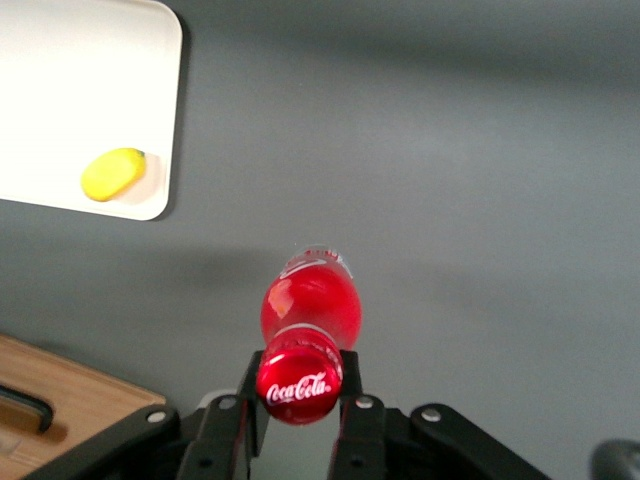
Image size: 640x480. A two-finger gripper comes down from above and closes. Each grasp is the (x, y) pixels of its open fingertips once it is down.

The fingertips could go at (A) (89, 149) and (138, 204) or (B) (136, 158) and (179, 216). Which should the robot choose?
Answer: A

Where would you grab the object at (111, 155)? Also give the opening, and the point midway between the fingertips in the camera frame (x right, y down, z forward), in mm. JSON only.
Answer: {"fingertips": [[100, 152], [137, 194]], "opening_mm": 66, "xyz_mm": [-259, -84, 483]}

